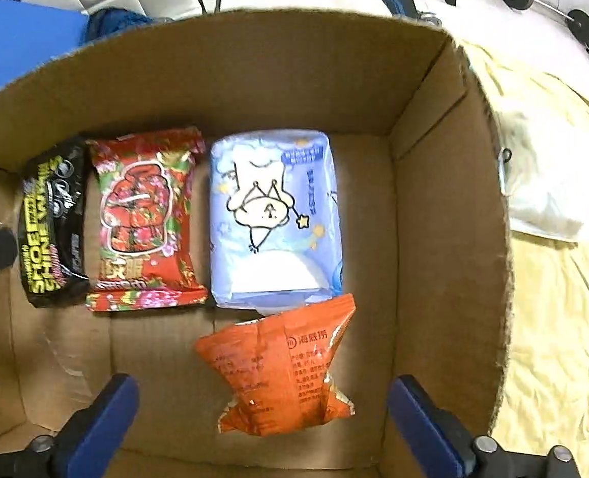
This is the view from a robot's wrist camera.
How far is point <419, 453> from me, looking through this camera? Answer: around 7.3 centimeters
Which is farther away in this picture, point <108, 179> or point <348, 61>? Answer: point <108, 179>
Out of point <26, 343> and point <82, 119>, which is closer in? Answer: point <82, 119>
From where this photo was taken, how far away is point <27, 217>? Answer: around 16.2 centimeters
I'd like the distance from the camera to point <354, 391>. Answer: around 17.8 centimeters
